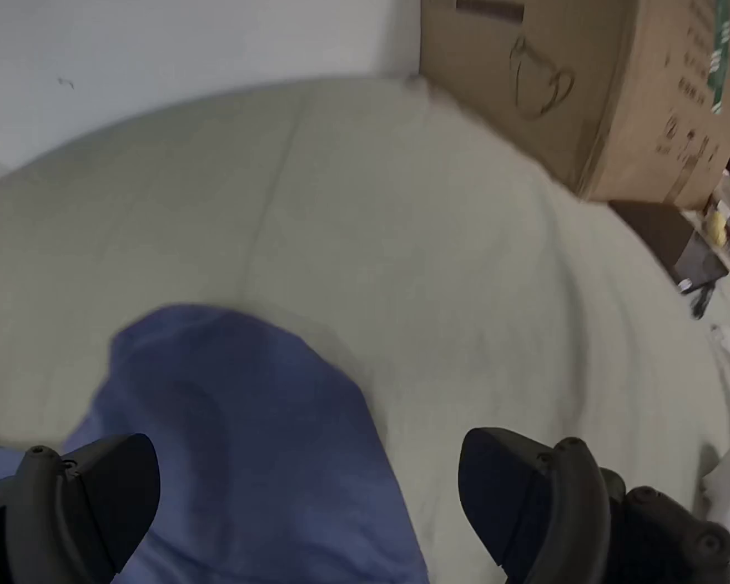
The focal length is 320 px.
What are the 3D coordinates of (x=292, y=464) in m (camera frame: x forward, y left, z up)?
(0.149, 0.035, -0.092)

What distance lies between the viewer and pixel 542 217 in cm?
30.9

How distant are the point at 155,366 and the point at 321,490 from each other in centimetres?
13.1

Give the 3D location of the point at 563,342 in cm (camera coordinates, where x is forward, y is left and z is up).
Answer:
(21.0, -15.1, -3.6)

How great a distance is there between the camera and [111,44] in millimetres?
422

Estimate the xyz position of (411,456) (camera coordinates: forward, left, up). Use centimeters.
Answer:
(15.8, -2.8, -8.9)

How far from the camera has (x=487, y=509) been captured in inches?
2.87

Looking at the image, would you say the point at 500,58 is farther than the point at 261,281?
Yes

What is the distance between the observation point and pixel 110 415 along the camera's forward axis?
0.144 meters

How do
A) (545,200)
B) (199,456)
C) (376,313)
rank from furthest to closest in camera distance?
1. (545,200)
2. (376,313)
3. (199,456)

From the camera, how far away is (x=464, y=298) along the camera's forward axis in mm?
230

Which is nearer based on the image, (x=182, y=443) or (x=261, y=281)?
(x=182, y=443)

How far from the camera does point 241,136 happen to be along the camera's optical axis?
1.346ft

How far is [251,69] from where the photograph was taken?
0.612 meters

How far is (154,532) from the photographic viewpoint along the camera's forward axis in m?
0.110

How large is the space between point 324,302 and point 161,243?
6.89 inches

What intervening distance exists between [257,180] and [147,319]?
7.88 inches

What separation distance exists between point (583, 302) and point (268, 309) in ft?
0.847

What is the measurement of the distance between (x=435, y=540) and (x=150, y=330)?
0.225 meters

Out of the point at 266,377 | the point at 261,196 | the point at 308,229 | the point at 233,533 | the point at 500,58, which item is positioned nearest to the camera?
the point at 233,533

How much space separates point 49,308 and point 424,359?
33.7 centimetres

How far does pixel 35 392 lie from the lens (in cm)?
14.5

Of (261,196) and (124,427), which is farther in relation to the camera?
(261,196)
